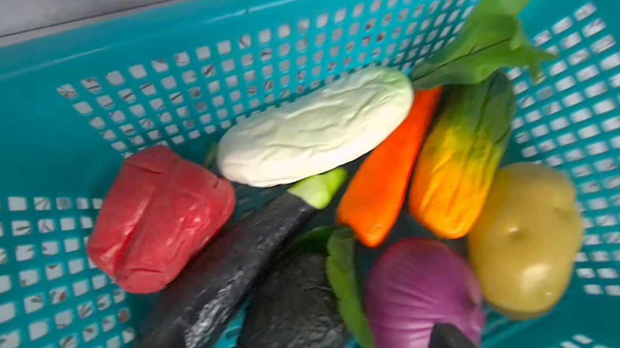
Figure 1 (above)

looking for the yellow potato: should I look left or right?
right
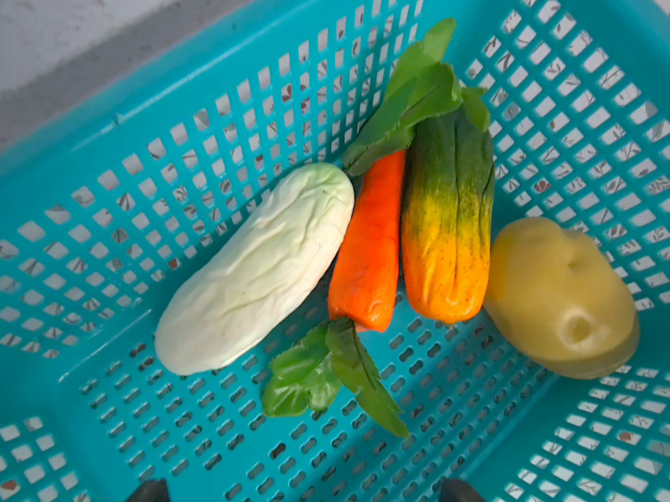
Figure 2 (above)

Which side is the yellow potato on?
right
